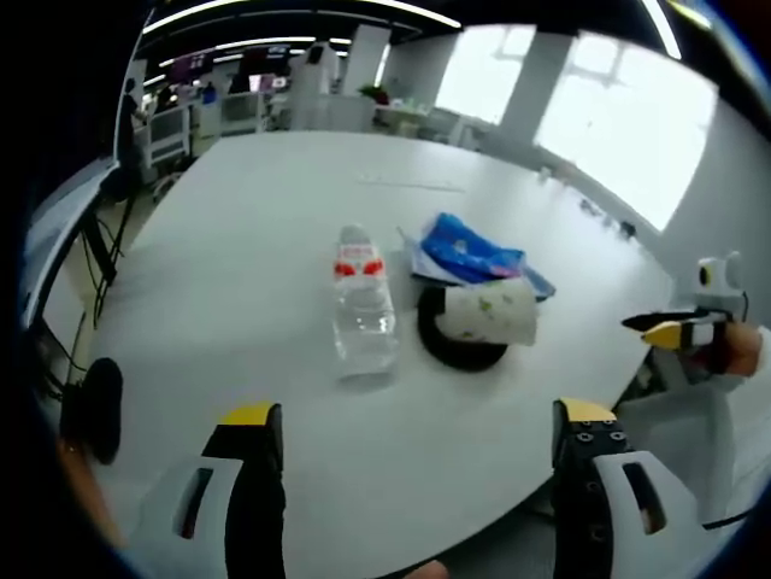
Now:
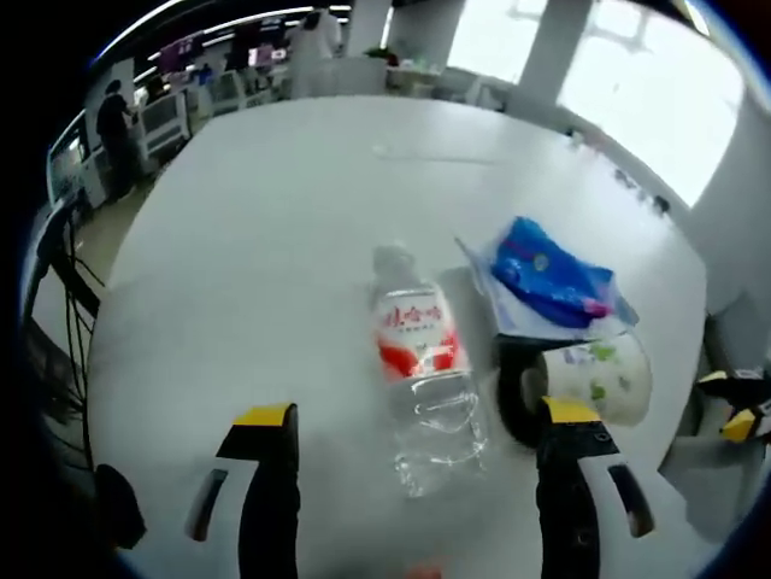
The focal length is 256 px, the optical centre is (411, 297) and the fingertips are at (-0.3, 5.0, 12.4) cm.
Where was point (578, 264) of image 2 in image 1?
[492, 246]
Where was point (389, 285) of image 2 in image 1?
[346, 240]
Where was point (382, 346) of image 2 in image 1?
[334, 266]
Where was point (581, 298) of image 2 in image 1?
[489, 265]
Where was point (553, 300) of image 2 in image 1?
[466, 266]
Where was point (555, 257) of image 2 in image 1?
[473, 241]
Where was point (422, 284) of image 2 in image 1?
[365, 239]
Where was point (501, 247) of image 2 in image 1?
[431, 234]
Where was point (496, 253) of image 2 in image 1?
[427, 238]
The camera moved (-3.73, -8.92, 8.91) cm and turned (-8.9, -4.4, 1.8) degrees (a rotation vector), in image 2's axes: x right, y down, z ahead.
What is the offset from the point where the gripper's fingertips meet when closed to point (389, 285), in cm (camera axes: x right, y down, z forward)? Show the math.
Match in image 1: (346, 240)
Lens distortion: small
Corrected for the turn = (346, 240) rotated by (8.9, 4.4, -1.8) degrees = (362, 200)
Shift in y = 200 - 285 = -85 px
Pixels from centre = 200 - 297 = -97 px
Depth = (focal length * move down - pixels from centre * move ahead) / shift = (256 * (-8.92) - (-97) * 8.91) / (-85) = (-2283.52 - (-864.27)) / (-85) = -1419.25 / (-85) = 16.7 cm
Right of the camera = (x - centre x) * depth / focal length = (389 - 411) * 16.7 / 256 = -1.4 cm
Down from the camera = (y - centre y) * depth / focal length = (285 - 297) * 16.7 / 256 = -0.8 cm
Offset = (right, down, depth) - fingertips = (-1.4, -0.8, 16.7) - (-0.3, 5.0, 12.4) = (-1.1, -5.8, 4.3) cm
Would closing now pinch that exact spot? no
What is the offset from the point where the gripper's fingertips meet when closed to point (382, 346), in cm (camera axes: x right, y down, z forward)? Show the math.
Match in image 1: (334, 266)
Lens distortion: small
Corrected for the turn = (334, 266) rotated by (8.9, 4.4, -1.8) degrees = (351, 228)
Shift in y = 228 - 346 = -118 px
Pixels from centre = 228 - 297 = -69 px
Depth = (focal length * move down - pixels from centre * move ahead) / shift = (256 * (-8.92) - (-69) * 8.91) / (-118) = (-2283.52 - (-614.79)) / (-118) = -1668.73 / (-118) = 14.1 cm
Right of the camera = (x - centre x) * depth / focal length = (382 - 411) * 14.1 / 256 = -1.6 cm
Down from the camera = (y - centre y) * depth / focal length = (346 - 297) * 14.1 / 256 = 2.7 cm
Offset = (right, down, depth) - fingertips = (-1.6, 2.7, 14.1) - (-0.3, 5.0, 12.4) = (-1.3, -2.3, 1.7) cm
Would closing now pinch that exact spot? no
